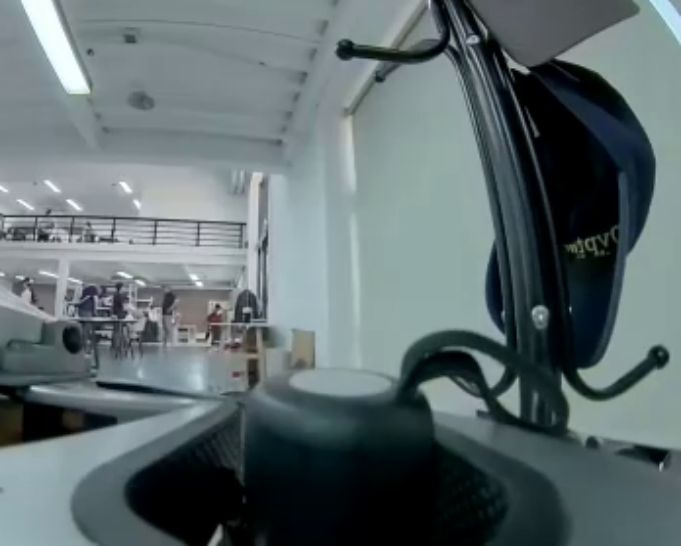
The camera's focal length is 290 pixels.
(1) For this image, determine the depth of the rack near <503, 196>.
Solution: around 8.4 inches
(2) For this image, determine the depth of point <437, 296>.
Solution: around 46.9 inches
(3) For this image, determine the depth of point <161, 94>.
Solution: around 77.6 inches
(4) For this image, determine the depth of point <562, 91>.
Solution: around 7.0 inches
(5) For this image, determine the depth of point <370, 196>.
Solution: around 68.2 inches
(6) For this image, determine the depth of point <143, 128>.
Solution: around 91.5 inches
